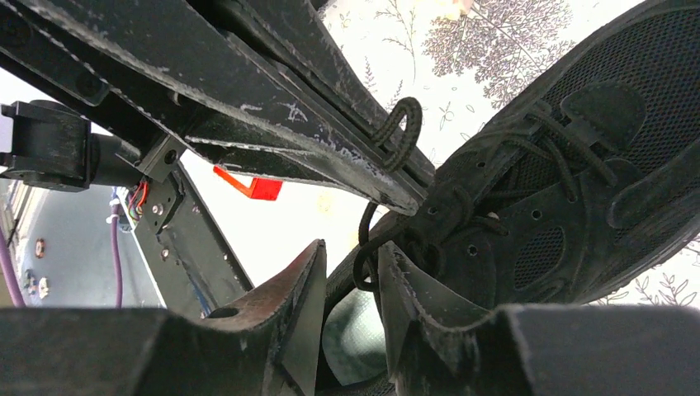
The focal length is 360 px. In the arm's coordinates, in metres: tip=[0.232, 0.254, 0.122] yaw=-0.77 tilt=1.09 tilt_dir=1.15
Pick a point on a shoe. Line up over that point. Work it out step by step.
Shoe: pixel (560, 206)
Going straight down, the gripper lands at: (368, 245)
Gap right in the image ≈ 0.074 m
Gap up in the image ≈ 0.016 m
Image right, in the arm's axes = (cos(yaw), sin(yaw)) = (cos(-0.77), sin(-0.77)) = (0.718, -0.696)
Image up, in the arm's axes = (-sin(yaw), cos(yaw)) = (0.696, 0.718)
Move = gap right × image right + gap up × image up = 0.074 × (0.718, -0.696) + 0.016 × (0.696, 0.718) = (0.064, -0.040) m
New position = tip + move = (0.232, 0.254) + (0.064, -0.040) = (0.296, 0.214) m
Distance to move = √(0.064² + (-0.040)²) = 0.075 m
Lined up already (within 0.02 m)? 0.075 ≥ 0.02, so no
